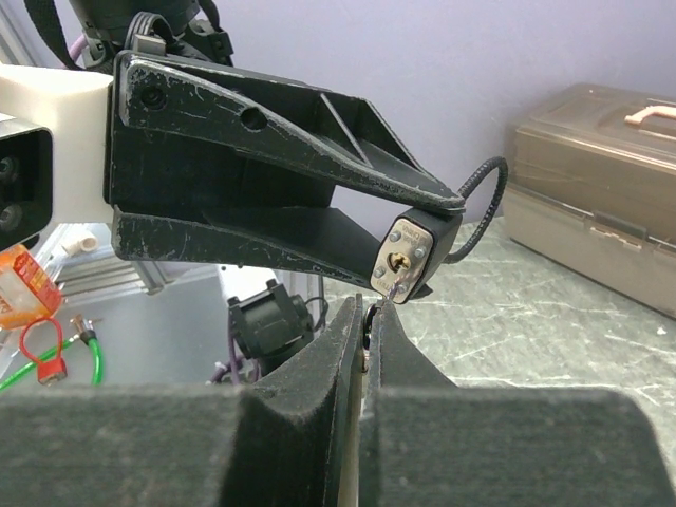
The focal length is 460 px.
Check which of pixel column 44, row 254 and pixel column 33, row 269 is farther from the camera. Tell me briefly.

Probably pixel column 44, row 254.

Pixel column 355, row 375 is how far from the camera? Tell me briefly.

About 3.4 inches from the camera.

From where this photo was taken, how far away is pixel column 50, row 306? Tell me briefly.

Roughly 33.3 inches.

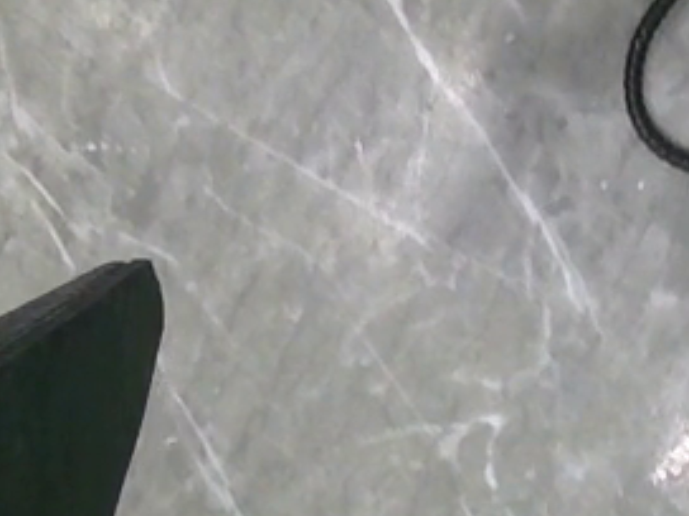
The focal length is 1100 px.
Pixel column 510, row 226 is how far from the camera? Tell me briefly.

About 12.6 inches from the camera.

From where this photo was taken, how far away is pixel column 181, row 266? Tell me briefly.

Roughly 13.8 inches.

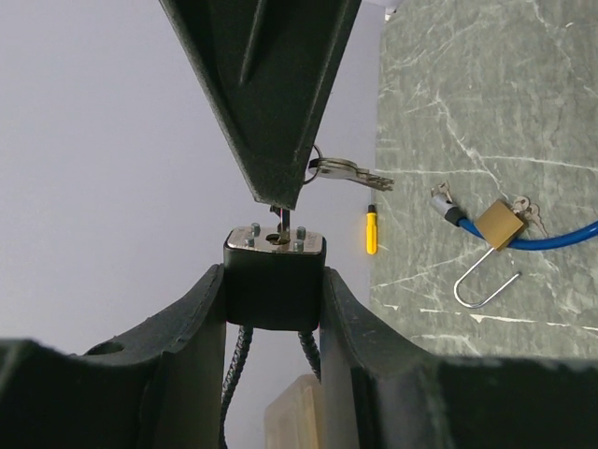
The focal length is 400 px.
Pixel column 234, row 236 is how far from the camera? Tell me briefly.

About 5.4 inches from the camera.

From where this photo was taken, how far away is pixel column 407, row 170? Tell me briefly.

Roughly 29.0 inches.

